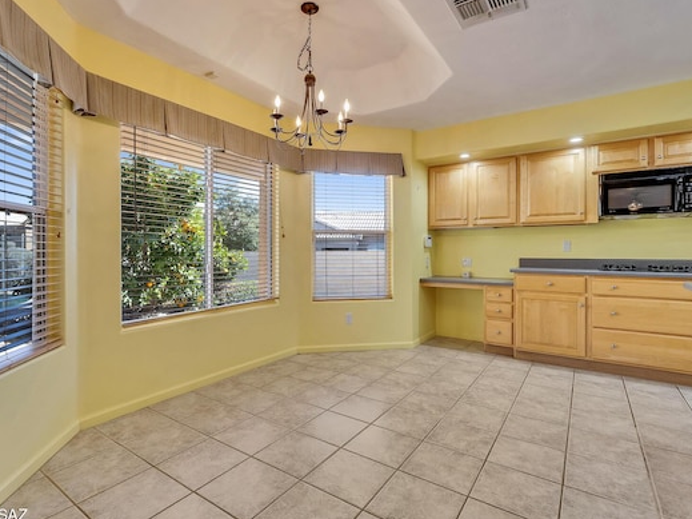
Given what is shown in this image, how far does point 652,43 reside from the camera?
2.48 meters

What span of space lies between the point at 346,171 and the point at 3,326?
301 cm

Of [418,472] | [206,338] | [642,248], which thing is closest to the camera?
[418,472]

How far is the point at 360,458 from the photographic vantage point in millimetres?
2002

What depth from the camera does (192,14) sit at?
2.38 meters

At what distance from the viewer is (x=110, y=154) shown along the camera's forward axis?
2363 millimetres

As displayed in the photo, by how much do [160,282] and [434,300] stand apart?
3268 mm

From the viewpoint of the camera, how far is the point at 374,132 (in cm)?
402

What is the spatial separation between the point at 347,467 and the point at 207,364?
1.63 m

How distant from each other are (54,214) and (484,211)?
12.9ft

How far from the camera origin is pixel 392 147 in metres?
4.10

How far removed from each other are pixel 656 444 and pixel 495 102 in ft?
9.47

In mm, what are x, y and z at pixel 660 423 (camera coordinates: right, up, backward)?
(2056, -1072, -2415)

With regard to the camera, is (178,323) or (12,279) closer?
(12,279)

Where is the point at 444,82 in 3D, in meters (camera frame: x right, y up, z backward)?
(0.82, 1.49, -3.02)

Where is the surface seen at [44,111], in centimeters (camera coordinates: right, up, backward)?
(-171, 84, -199)

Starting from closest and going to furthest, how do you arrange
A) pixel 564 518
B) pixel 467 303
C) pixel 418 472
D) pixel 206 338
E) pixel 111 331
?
pixel 564 518, pixel 418 472, pixel 111 331, pixel 206 338, pixel 467 303

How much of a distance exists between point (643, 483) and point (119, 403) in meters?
3.09

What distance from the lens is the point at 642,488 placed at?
5.77 feet

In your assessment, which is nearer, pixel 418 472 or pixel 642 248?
pixel 418 472

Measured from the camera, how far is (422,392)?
9.51ft

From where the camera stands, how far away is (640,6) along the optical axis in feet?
6.95

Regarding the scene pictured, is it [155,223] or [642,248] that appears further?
[642,248]
